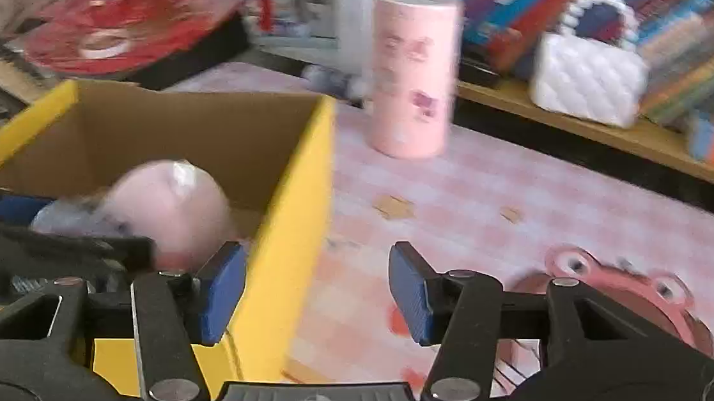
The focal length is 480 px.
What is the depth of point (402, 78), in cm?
44.7
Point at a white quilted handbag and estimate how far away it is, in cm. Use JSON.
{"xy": [588, 79], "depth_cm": 45.5}
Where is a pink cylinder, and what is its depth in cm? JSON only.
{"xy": [418, 24], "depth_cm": 42.0}
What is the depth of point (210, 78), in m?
0.672
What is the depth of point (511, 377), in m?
0.264
